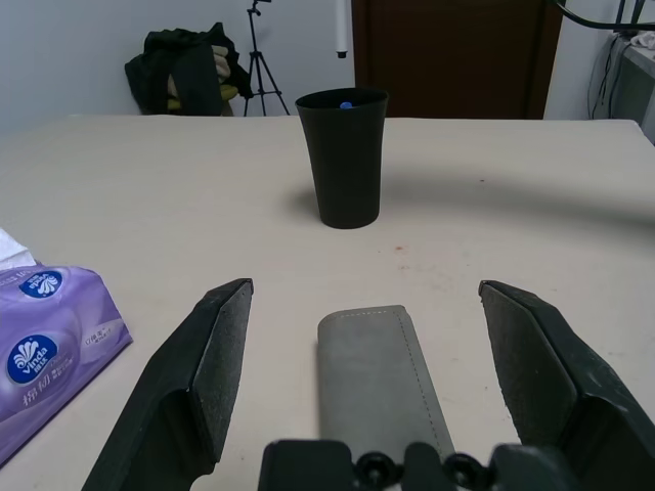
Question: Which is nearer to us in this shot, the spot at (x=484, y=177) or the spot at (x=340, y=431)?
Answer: Going with the spot at (x=340, y=431).

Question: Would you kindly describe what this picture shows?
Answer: A gripper with two dark jaws is held over a pale table with a grey, stitched case, a black cup and a purple packet of tissues, while a tripod, a dark bag-like bundle and a brown door are visible behind.

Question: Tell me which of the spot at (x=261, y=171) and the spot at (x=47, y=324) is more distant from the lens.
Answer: My answer is the spot at (x=261, y=171).

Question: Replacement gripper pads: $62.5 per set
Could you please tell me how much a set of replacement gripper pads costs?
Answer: A set of replacement gripper pads costs $62.5.

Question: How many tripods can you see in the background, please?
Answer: Just one

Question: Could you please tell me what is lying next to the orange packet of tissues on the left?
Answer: The packet on the left is actually purple, and the gripper's dark jaw is right next to it.

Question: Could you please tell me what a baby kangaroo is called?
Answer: A baby kangaroo is called a joey.

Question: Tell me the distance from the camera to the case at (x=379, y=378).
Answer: Looks like 20.2 centimeters.

